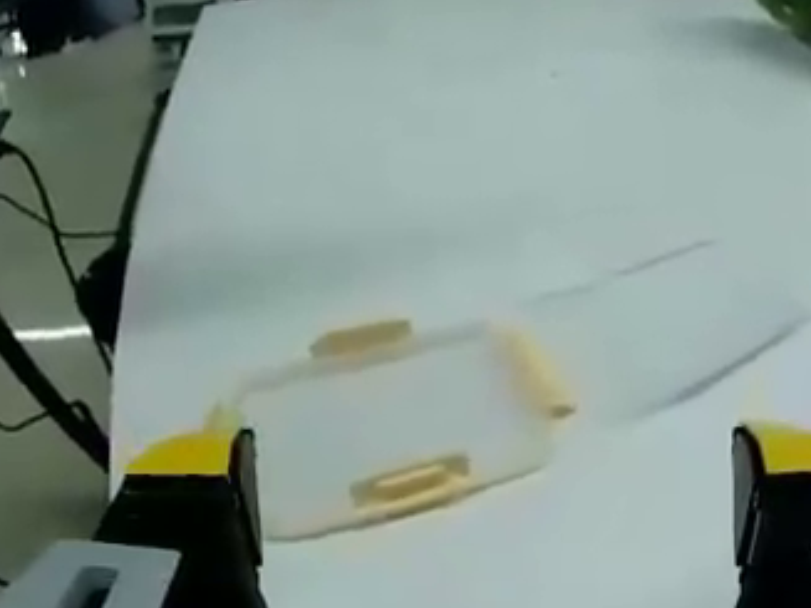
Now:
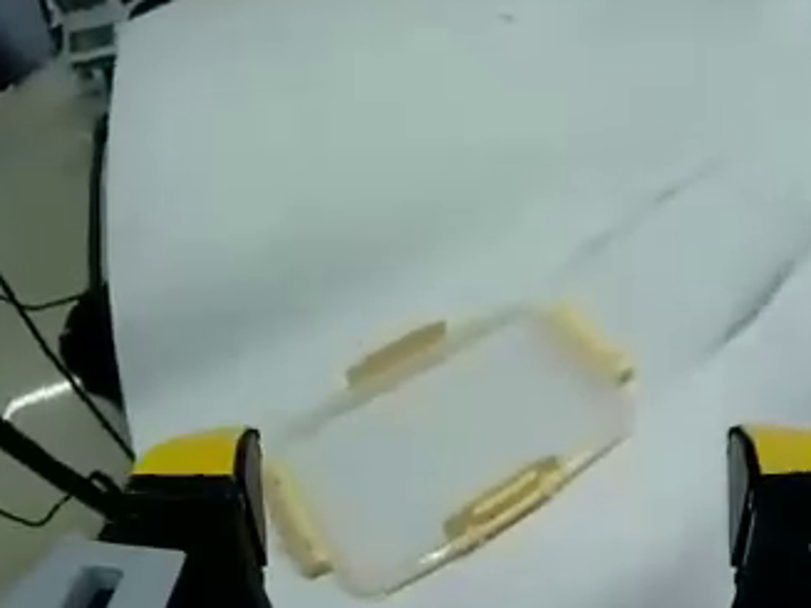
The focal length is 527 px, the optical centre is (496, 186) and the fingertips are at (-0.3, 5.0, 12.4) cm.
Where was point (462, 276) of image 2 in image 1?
[441, 290]
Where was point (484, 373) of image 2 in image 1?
[435, 376]
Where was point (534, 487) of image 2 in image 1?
[439, 482]
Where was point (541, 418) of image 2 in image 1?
[472, 427]
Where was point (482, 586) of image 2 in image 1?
[371, 559]
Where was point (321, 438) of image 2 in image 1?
[277, 393]
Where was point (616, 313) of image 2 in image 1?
[571, 353]
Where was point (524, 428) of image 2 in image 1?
[454, 432]
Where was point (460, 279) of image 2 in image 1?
[438, 291]
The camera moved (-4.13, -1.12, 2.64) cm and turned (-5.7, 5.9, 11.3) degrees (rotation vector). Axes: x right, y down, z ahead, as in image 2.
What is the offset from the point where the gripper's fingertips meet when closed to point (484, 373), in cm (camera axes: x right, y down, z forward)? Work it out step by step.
Match in image 1: (435, 376)
Lens distortion: small
Without the rotation = (435, 376) rotated by (5.7, -5.9, -11.3) degrees = (415, 334)
Disparity in x = 415 - 484 = -69 px
Pixels from centre = 415 - 496 = -81 px
Depth = (focal length * move right - pixels from centre * move ahead) / disparity = (527 * (-4.13) - (-81) * 2.64) / (-69) = (-2176.51 - (-213.84)) / (-69) = -1962.67 / (-69) = 28.4 cm
Right of the camera ≈ -0.7 cm
Down from the camera ≈ 10.5 cm
Offset = (right, down, depth) - fingertips = (-0.7, 10.5, 28.4) - (-0.3, 5.0, 12.4) = (-0.4, 5.5, 16.0) cm
Would the fingertips close on that exact spot? no
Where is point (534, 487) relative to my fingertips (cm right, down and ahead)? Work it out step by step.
Match in image 1: (439, 482)
Lens distortion: noticeable, but triangulation still works here
Without the rotation = (439, 482) rotated by (5.7, -5.9, -11.3) degrees = (440, 430)
Disparity in x = 440 - 534 = -94 px
Pixels from centre = 440 - 496 = -56 px
Depth = (focal length * move right - pixels from centre * move ahead) / disparity = (527 * (-4.13) - (-56) * 2.64) / (-94) = (-2176.51 - (-147.84)) / (-94) = -2028.67 / (-94) = 21.6 cm
Right of the camera ≈ 1.8 cm
Down from the camera ≈ 14.0 cm
Offset = (right, down, depth) - fingertips = (1.8, 14.0, 21.6) - (-0.3, 5.0, 12.4) = (2.1, 9.0, 9.2) cm
Would the fingertips close on that exact spot? no
